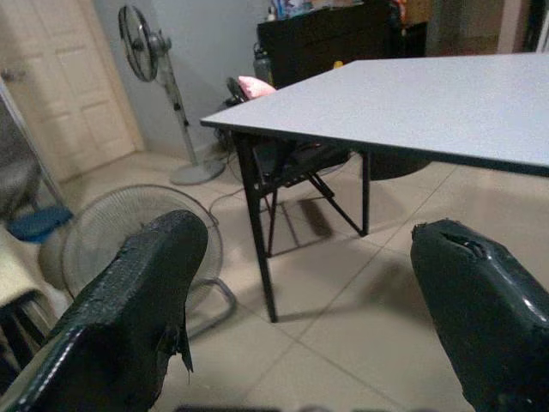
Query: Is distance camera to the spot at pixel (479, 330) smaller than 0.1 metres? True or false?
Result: True
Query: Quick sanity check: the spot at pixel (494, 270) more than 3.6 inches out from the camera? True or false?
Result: False
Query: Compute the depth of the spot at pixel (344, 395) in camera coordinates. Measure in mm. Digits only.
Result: 858
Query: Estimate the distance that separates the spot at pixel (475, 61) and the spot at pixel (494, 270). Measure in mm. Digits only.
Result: 947
